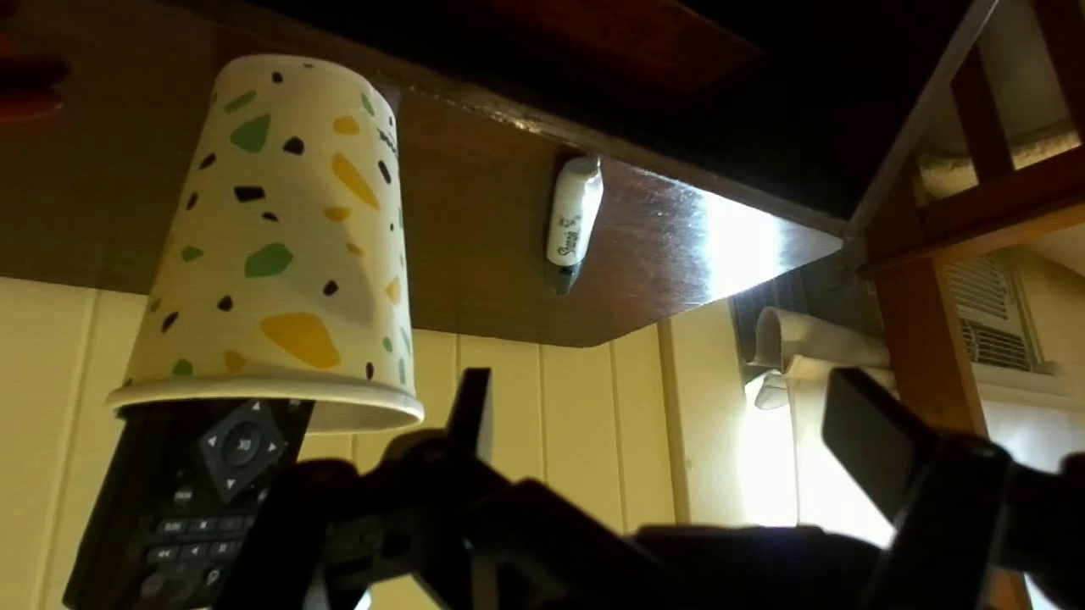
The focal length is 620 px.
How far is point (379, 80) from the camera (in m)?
0.209
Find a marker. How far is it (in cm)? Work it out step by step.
Position in the image: (577, 211)
Opposite edges: (550, 220), (592, 227)
Apparent size = sqrt((592 - 550)^2 + (227 - 220)^2) = 43 px
Real size ≈ 2.0 cm
Distance from the camera = focal length * real size / apparent size = 620 * 2.0 / 43 = 28.8 cm
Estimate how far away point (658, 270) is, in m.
0.386
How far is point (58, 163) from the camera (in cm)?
25.1
